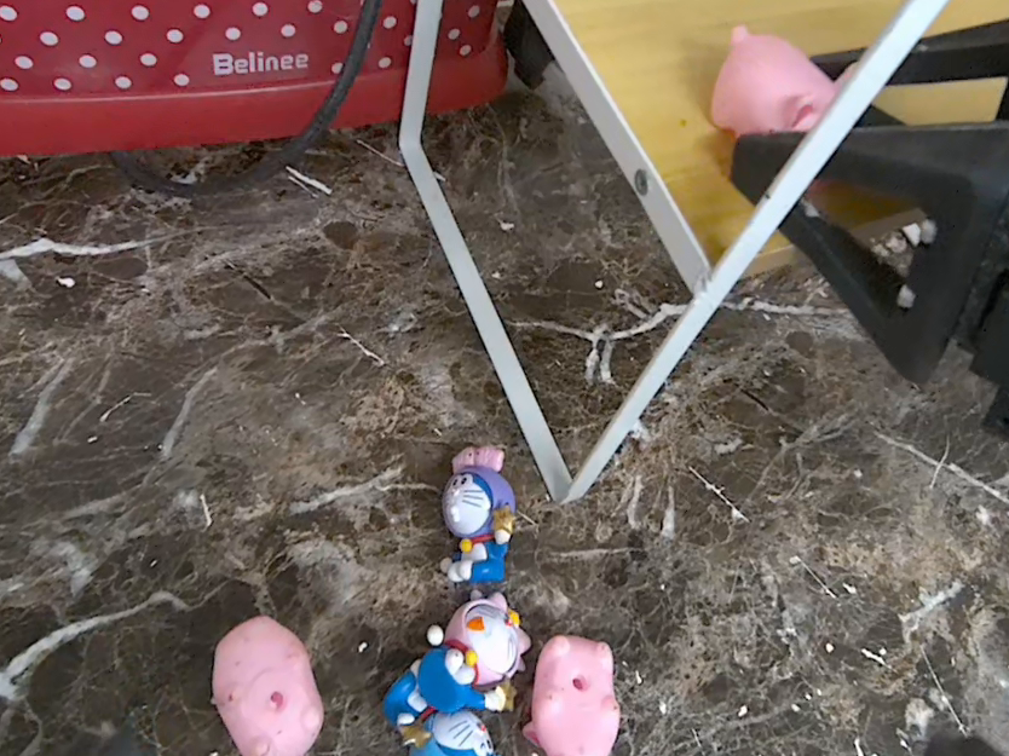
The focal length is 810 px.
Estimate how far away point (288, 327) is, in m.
0.370
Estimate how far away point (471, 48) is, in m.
0.428
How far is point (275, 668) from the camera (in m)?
0.273
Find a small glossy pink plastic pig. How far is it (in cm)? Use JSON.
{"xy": [574, 702], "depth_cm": 29.0}
